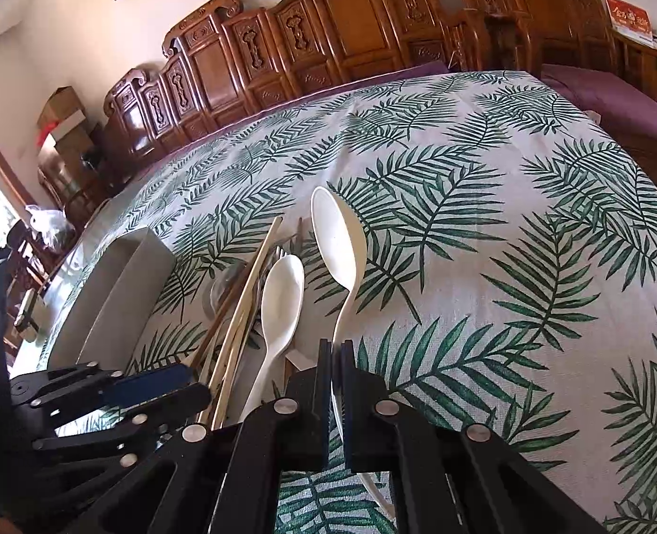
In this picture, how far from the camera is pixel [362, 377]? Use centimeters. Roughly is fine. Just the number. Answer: 9
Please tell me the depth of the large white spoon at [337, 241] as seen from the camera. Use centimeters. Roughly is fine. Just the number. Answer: 16
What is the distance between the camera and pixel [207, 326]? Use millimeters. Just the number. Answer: 221
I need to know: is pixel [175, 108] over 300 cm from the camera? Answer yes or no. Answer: No
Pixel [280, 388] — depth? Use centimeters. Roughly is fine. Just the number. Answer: 16
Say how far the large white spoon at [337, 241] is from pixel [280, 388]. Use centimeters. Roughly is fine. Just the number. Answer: 9
